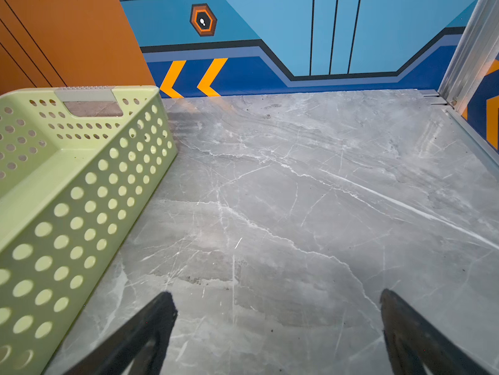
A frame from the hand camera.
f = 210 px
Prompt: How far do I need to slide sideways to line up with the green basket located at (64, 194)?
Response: left 15.2 centimeters

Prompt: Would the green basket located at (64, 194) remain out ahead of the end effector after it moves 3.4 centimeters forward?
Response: yes

